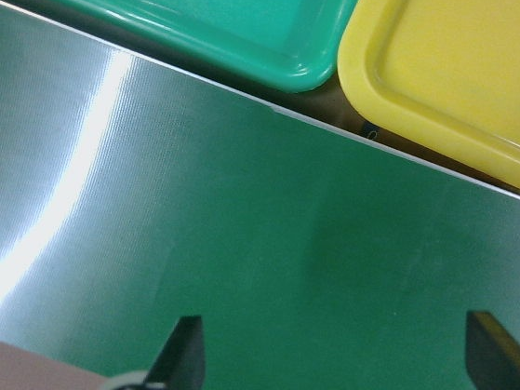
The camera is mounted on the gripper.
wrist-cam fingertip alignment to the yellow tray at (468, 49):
right by 9cm, up by 12cm
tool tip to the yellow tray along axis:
11cm
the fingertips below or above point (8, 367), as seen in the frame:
above
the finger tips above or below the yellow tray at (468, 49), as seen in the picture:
below
